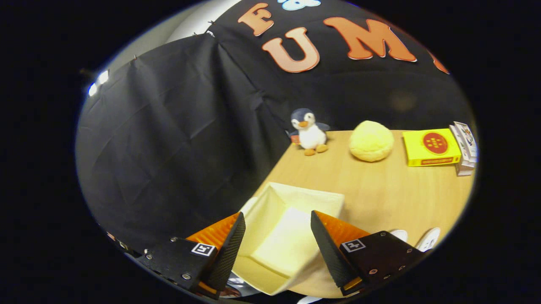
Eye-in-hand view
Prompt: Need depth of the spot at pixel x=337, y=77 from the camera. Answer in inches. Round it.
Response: 20 in

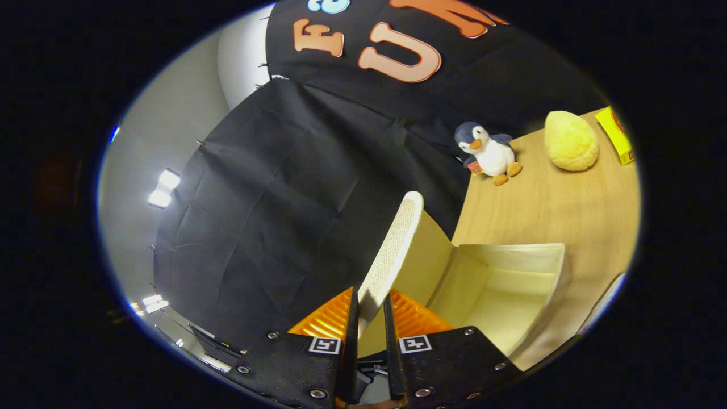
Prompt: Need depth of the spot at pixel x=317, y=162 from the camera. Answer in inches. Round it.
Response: 31 in

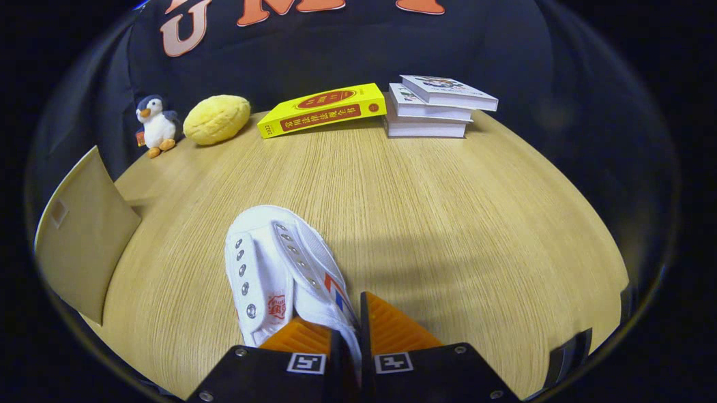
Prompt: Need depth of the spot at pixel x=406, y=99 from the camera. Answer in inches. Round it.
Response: 15 in

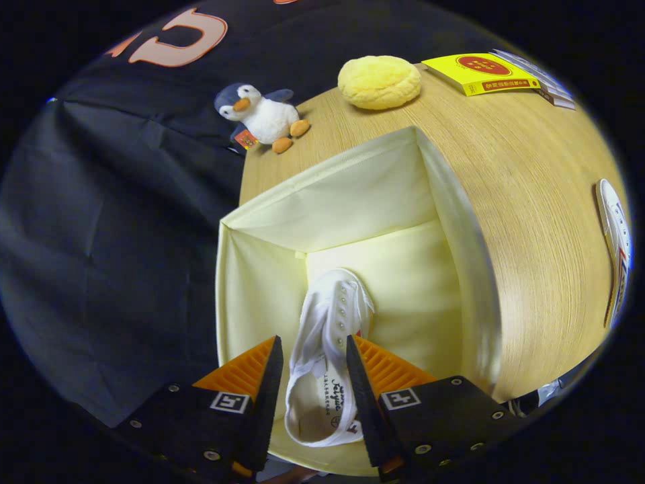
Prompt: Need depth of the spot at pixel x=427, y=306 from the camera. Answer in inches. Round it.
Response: 9 in

